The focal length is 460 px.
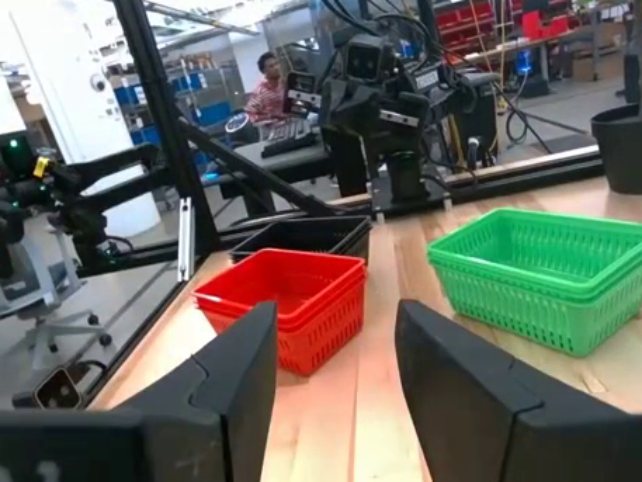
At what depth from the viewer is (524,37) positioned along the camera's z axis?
3.979m

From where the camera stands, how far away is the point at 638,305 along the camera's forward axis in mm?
374

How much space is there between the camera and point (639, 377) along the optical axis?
0.308 m

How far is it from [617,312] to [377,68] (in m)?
0.382

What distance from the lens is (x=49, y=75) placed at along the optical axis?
3.033 metres

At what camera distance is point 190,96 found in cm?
377.6

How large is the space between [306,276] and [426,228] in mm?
229

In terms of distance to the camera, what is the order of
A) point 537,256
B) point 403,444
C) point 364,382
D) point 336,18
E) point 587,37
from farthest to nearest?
1. point 587,37
2. point 336,18
3. point 537,256
4. point 364,382
5. point 403,444

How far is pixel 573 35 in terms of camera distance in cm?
410.2

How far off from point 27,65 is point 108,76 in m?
0.575

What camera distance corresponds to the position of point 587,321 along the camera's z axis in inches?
12.92

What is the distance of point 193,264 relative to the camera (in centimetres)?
71.7

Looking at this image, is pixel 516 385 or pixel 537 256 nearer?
pixel 516 385

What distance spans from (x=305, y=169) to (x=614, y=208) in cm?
87.8

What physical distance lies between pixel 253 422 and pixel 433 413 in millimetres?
32

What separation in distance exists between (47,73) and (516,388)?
3716 mm

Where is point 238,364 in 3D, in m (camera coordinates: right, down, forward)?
(-0.013, 0.020, 0.071)

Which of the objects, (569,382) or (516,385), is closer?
(516,385)

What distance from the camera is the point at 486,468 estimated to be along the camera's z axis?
6.5 centimetres

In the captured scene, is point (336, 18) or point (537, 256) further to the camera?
point (336, 18)

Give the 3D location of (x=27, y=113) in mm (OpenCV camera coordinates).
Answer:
(-2290, -998, 3384)

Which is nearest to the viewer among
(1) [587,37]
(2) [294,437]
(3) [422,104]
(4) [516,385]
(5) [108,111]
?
(4) [516,385]

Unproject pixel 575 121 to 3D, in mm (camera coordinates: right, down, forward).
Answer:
(1846, -871, 3413)
